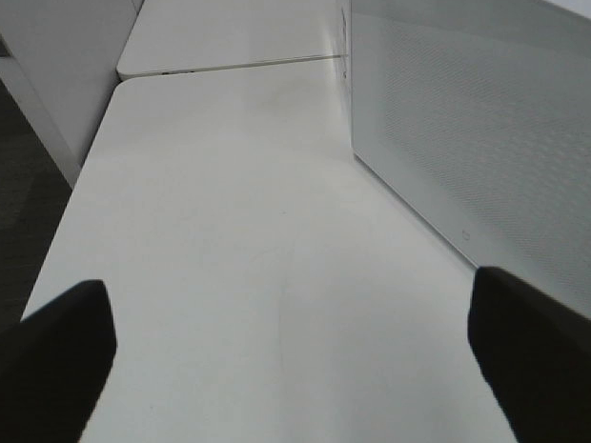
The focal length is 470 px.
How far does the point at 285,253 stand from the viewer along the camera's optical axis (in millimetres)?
471

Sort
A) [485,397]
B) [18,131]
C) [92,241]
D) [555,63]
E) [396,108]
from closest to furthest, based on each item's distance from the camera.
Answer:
[555,63] → [485,397] → [396,108] → [92,241] → [18,131]

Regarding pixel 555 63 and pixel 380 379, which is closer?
pixel 555 63

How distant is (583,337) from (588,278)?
278 millimetres

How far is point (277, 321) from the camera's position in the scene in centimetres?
42.2

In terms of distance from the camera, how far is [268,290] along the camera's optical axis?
1.459 feet

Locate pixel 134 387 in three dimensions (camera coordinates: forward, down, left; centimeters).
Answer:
(39.7, 13.7, 13.3)

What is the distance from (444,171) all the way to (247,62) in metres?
0.42

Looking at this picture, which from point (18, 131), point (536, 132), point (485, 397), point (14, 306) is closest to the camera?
point (536, 132)

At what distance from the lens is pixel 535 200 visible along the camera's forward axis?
1.095 ft

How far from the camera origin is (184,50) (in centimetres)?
76.1

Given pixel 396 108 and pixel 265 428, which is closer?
pixel 265 428

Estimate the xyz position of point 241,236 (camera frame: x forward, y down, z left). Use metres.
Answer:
(0.491, 0.016, 0.056)

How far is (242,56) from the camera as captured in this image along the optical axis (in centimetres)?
73.0

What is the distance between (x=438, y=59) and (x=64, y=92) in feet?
1.54

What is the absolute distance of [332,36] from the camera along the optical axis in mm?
743

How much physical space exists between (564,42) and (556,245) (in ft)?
0.47

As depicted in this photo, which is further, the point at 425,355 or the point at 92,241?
the point at 92,241

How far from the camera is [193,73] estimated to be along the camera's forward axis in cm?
71.4

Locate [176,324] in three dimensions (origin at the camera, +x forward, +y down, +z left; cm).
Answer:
(43.1, 9.3, 10.8)

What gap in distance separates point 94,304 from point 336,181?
435 mm

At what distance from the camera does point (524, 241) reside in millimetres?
362

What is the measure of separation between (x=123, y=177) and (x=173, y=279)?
0.586 ft
